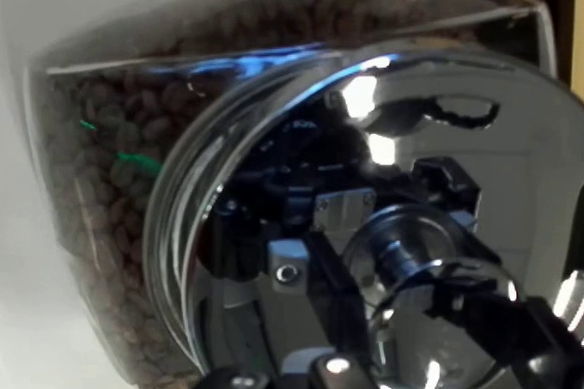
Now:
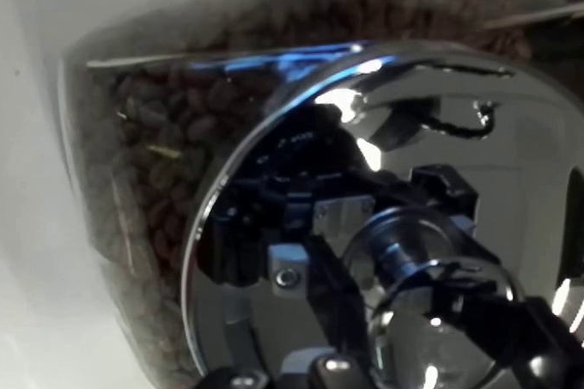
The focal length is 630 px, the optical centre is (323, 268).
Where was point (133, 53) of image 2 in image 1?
[91, 60]
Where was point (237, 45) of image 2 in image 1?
[188, 51]
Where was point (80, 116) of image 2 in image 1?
[44, 120]
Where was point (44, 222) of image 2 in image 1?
[14, 224]
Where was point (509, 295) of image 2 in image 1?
moved
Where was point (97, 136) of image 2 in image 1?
[60, 138]
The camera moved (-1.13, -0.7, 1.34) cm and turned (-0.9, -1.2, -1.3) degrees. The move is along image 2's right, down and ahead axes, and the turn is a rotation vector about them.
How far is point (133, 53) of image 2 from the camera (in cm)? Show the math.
Match in image 1: (91, 60)
Lens distortion: small
With the camera's turn undone = (91, 60) rotated by (0.9, 1.2, 1.3) degrees = (110, 45)
Disparity in x = 110 - 133 = -23 px
Pixels from centre = 110 - 323 = -213 px
Depth = (focal length * move right - pixels from centre * move ahead) / disparity = (630 * (-1.13) - (-213) * 1.34) / (-23) = (-711.9 - (-285.42)) / (-23) = -426.48 / (-23) = 18.5 cm
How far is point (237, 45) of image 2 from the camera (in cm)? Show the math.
Match in image 1: (188, 51)
Lens distortion: small
With the camera's turn undone = (188, 51) rotated by (0.9, 1.2, 1.3) degrees = (206, 38)
Disparity in x = 206 - 237 = -31 px
Pixels from centre = 206 - 323 = -117 px
Depth = (focal length * move right - pixels from centre * move ahead) / disparity = (630 * (-1.13) - (-117) * 1.34) / (-31) = (-711.9 - (-156.78)) / (-31) = -555.12 / (-31) = 17.9 cm
